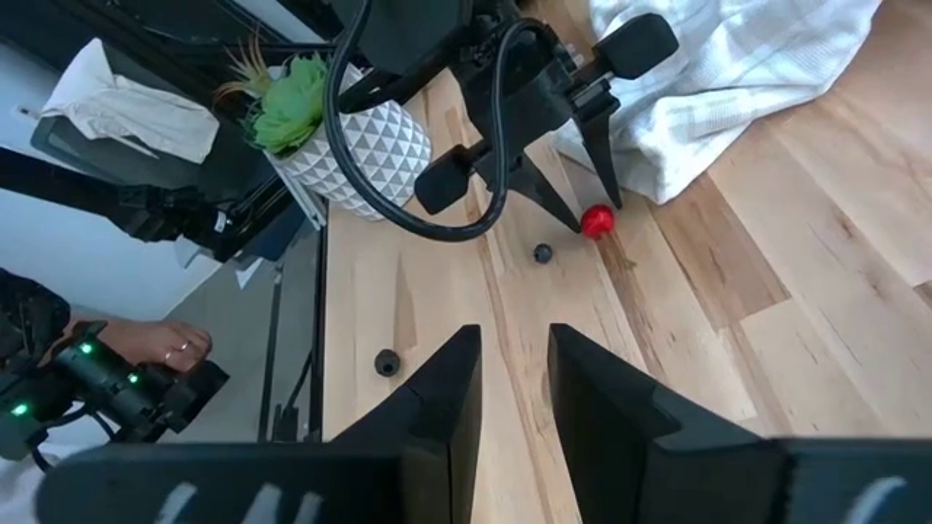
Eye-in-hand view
If the robot must leave behind whichever item appears nearer the top of the photo, which of the small red ball near (597, 223) or the tiny dark ball near (386, 358) does it take? Answer: the tiny dark ball
Pulling a string tight with the tiny dark ball near (386, 358) as the anchor and the small red ball near (597, 223) as the far end, which way does it stretch in the image, left or right? Answer: right
